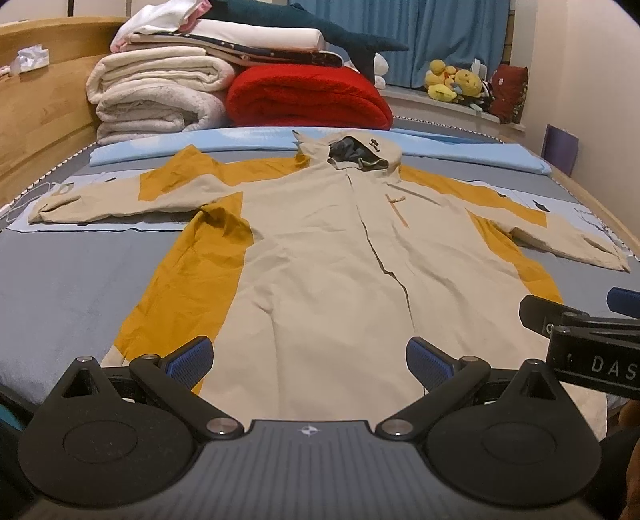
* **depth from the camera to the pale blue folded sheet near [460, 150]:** 0.956 meters
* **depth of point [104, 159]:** 0.762 meters
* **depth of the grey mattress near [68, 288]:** 0.342 meters
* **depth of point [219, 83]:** 0.864 meters
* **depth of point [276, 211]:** 0.500 meters
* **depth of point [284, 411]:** 0.233 meters
